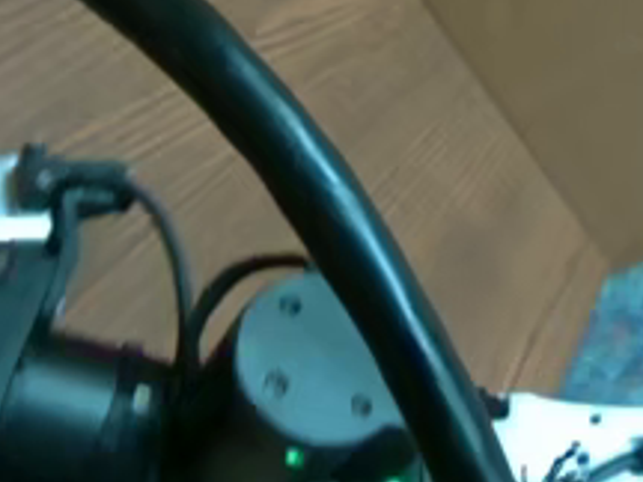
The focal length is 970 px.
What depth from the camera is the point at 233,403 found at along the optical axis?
0.313 meters

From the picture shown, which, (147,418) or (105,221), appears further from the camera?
(105,221)

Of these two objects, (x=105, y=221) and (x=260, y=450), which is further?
(x=105, y=221)

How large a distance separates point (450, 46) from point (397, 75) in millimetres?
114

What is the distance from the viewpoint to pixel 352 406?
306mm

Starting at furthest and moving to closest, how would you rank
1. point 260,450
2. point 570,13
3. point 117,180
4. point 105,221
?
point 570,13, point 105,221, point 117,180, point 260,450

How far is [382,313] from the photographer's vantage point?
7.4cm

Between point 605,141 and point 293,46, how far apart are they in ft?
1.185

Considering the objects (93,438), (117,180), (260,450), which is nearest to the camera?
(260,450)

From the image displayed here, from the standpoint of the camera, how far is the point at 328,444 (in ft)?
1.001

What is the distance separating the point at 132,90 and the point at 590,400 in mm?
730

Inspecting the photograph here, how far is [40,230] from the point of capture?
35.0 cm

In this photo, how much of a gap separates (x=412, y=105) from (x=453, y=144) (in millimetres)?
59

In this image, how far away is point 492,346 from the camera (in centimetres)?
86.0

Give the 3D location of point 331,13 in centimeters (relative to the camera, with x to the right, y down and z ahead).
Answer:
(1.1, -20.9, 89.9)

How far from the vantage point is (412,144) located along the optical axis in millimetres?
901

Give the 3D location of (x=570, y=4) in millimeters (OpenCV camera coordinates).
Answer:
(247, -238, 937)

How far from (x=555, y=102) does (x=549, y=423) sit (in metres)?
0.682

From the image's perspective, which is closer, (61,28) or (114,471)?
(114,471)

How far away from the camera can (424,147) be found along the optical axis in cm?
91.4

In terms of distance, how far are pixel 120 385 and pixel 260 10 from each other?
1.768ft

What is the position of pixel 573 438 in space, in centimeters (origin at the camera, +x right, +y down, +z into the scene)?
(9.7, 7.7, 36.9)

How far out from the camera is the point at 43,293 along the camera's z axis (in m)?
0.337
